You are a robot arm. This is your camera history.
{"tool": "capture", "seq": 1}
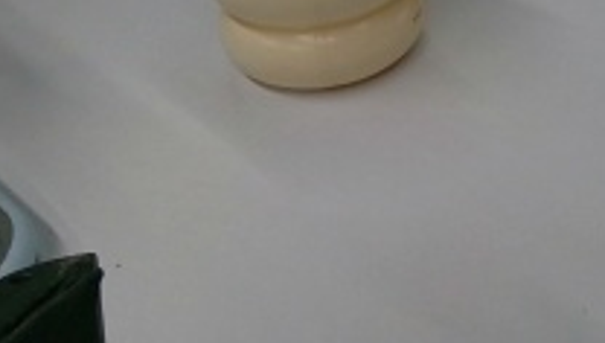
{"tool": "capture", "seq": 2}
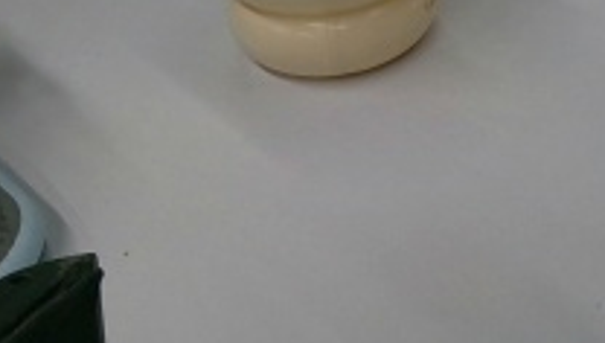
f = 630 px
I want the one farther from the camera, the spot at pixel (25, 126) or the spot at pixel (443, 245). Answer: the spot at pixel (25, 126)
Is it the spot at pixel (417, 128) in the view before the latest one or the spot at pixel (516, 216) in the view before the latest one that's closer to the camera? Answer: the spot at pixel (516, 216) in the view before the latest one
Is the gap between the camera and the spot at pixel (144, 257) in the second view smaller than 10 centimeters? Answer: no
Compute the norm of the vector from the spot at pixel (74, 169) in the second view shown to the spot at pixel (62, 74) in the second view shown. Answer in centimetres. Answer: 8.6 centimeters
